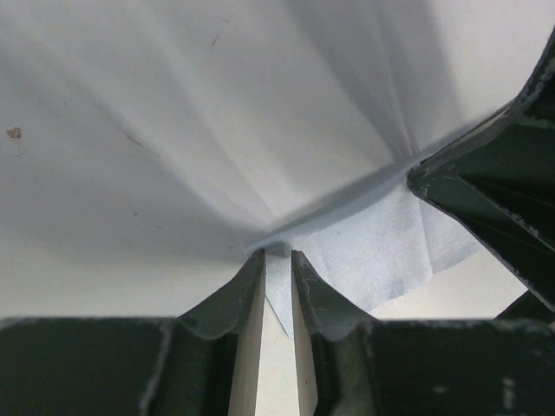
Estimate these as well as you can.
Q1. Who is nearer to the camera, pixel (233,41) or the cloth @ (373,243)? Tell me briefly.
A1. Pixel (233,41) is closest.

Q2. Pick the nearer of pixel (541,172) and pixel (510,63). Tell me briefly.
A2. Pixel (541,172) is in front.

Q3. Which is the more faraway one, pixel (192,314) or pixel (445,266)? Tell me briefly.
A3. Pixel (445,266) is further away.

